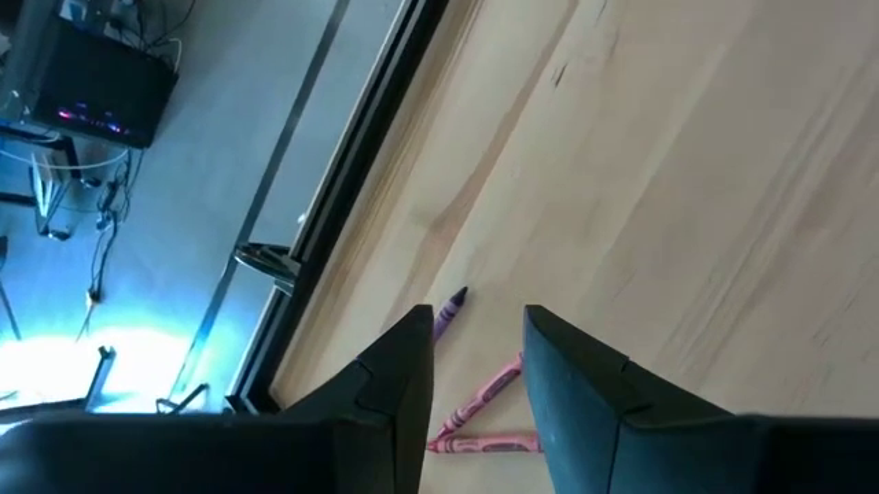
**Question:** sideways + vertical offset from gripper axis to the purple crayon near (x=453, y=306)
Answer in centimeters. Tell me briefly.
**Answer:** Shift 0.4 centimeters to the left and 7.4 centimeters down.

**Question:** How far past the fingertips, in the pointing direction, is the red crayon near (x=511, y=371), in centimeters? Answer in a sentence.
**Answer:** The approach-axis offset between the TCP and the red crayon near (x=511, y=371) is 12.0 centimeters.

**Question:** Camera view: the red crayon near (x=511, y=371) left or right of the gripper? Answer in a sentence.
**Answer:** To grasp the red crayon near (x=511, y=371), the jaws have to slide right.

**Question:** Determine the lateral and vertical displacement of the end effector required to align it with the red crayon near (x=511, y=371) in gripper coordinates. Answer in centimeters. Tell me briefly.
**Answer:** Go 2.9 centimeters to the right and 9.7 centimeters down.

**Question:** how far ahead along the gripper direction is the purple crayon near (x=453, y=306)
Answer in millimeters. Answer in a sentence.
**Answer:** The forward distance from the fingertips along the gripper's axis to the purple crayon near (x=453, y=306) is 155 millimeters.

